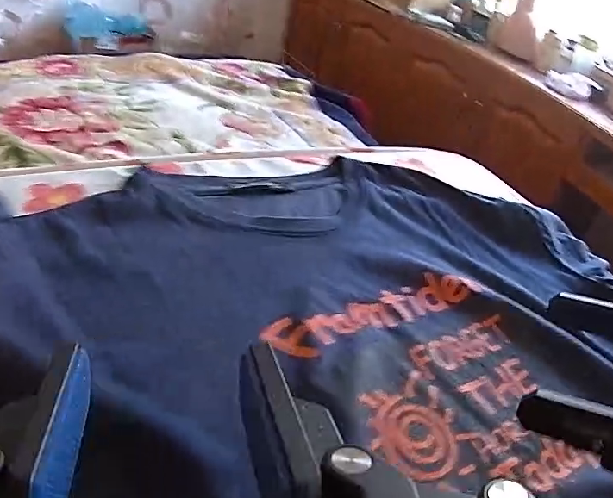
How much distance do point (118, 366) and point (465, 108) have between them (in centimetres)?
160.2

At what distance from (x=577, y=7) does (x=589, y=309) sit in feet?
6.183

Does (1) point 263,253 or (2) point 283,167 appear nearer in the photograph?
(1) point 263,253

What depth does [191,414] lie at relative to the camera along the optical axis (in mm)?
249

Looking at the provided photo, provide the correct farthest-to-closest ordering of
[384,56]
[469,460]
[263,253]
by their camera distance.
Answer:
[384,56] → [263,253] → [469,460]

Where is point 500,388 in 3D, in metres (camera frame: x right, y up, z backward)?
(0.135, -0.091, -0.336)

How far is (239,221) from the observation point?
39.9 cm

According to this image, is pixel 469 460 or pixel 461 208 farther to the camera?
pixel 461 208

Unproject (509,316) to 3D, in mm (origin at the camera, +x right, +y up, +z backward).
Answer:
(162, -52, -397)

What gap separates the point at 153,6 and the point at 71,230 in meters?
1.909

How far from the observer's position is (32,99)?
103.5 centimetres

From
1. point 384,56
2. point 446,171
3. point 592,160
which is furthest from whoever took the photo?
point 384,56

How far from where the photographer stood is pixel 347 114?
143.5 cm

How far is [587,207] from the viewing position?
1362 millimetres

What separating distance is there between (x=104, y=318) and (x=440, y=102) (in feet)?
5.390

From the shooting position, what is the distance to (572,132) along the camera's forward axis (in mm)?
1349

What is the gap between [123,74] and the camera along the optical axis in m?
1.264

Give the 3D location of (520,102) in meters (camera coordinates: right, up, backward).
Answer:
(0.661, 0.416, -1.472)

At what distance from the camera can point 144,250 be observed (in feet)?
1.125

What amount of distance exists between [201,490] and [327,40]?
2163mm

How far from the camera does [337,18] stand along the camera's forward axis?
6.743 ft

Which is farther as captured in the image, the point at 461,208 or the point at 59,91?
the point at 59,91

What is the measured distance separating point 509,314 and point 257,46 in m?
2.157
